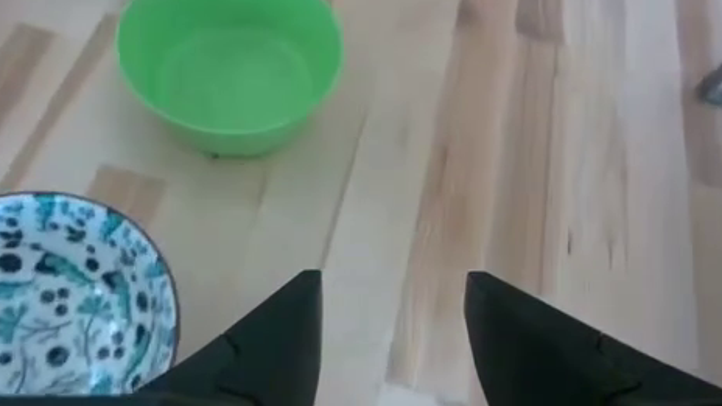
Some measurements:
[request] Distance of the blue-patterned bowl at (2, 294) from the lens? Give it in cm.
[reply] ~21.9 cm
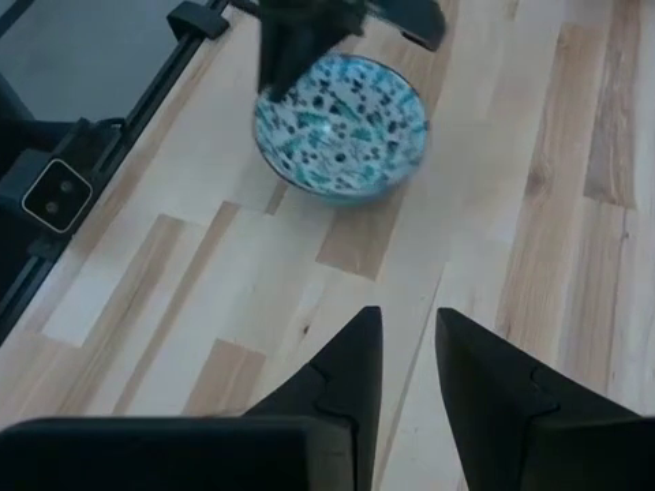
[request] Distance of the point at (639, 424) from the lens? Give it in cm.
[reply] ~3.6 cm
